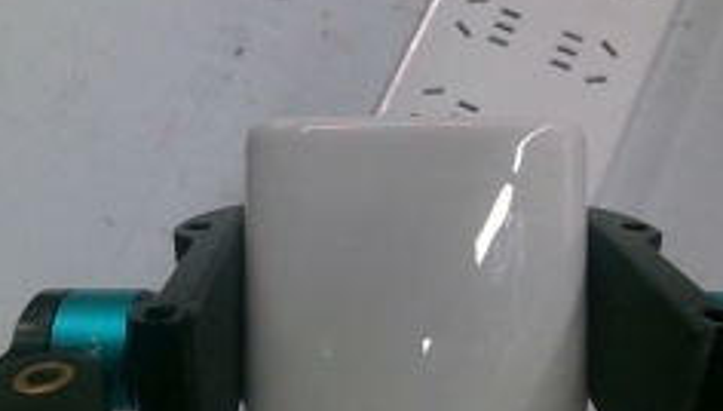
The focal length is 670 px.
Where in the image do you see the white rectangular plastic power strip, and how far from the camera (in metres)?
[559,1], 0.264 metres

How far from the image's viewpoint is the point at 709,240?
0.859 ft

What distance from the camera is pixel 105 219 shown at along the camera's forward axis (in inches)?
11.15

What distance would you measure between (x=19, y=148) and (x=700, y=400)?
0.975 ft

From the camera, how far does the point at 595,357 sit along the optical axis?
9.4 centimetres

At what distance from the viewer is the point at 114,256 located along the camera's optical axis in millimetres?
278

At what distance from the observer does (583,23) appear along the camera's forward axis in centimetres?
26.1

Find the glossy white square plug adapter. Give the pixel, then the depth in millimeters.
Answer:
(415, 329), 93 millimeters

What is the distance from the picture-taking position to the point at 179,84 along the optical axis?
0.979 feet

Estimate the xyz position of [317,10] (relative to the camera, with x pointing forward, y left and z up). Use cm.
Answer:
(30.4, 2.0, 8.6)

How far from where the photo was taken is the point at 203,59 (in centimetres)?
30.1

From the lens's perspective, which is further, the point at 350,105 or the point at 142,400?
the point at 350,105

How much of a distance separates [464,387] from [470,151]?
33 mm

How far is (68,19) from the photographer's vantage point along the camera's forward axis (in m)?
0.313

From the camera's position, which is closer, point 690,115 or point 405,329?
point 405,329

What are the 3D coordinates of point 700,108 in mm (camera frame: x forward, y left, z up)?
(277, -138, 39)

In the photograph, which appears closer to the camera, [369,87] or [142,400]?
[142,400]

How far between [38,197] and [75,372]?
24.4cm

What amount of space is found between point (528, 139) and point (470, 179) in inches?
0.40
